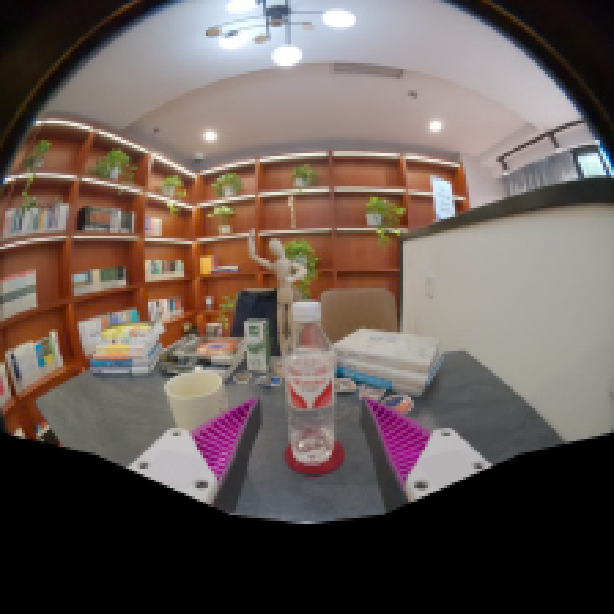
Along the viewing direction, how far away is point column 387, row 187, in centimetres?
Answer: 219.6 centimetres
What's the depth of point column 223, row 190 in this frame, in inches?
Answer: 91.8 inches
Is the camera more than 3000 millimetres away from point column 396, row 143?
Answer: no
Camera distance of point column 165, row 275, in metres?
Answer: 2.121 metres
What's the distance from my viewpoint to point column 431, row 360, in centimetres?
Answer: 43.8 centimetres
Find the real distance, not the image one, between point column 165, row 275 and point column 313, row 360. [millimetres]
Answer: 2395 millimetres
